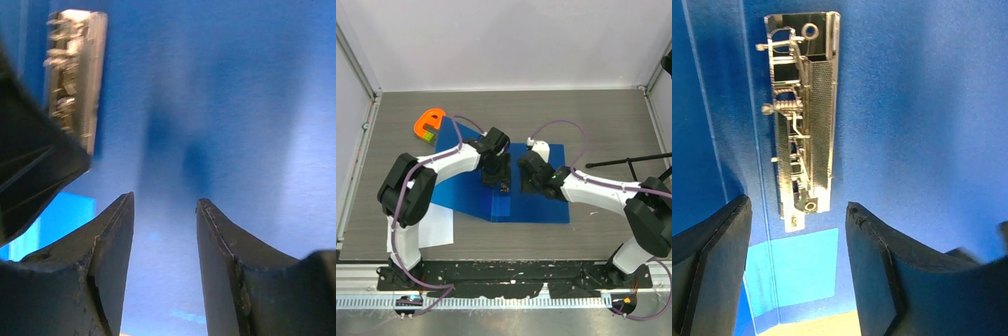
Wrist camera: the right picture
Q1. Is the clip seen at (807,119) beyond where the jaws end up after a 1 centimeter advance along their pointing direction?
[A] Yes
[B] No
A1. [A] Yes

